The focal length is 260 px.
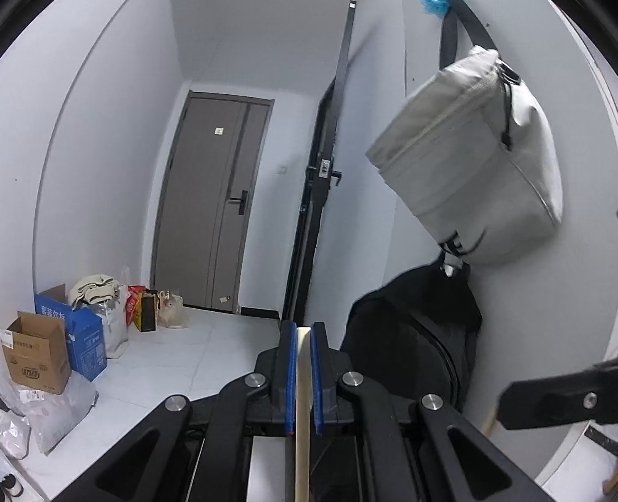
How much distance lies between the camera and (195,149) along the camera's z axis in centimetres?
206.0

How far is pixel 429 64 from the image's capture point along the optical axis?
1.532 feet

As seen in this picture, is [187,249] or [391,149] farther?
[187,249]

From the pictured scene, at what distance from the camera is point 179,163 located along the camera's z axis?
2038 mm

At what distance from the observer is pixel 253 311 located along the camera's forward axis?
2291mm

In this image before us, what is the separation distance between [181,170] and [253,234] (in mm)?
909

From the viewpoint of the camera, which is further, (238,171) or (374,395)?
(238,171)

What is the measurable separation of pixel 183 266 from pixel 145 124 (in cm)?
130.6

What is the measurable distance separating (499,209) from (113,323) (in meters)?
1.480

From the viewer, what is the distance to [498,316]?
27.2cm

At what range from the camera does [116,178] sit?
1.285 m

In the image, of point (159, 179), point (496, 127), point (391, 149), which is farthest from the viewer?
point (159, 179)

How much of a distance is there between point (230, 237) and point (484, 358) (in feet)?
7.113

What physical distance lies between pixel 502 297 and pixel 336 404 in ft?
1.076

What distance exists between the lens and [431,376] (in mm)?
234

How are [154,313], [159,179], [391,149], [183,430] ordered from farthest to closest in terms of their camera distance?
[159,179], [154,313], [391,149], [183,430]

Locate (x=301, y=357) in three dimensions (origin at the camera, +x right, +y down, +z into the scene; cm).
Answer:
(-0.3, 4.9, 11.1)

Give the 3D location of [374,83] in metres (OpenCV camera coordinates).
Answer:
(0.259, -0.661, 0.830)

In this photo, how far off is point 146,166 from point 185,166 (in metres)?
0.410

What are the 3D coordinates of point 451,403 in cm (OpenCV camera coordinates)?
(16.3, 16.8, 21.8)

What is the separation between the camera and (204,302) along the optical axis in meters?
2.212

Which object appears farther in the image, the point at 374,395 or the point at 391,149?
the point at 391,149

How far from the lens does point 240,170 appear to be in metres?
2.167
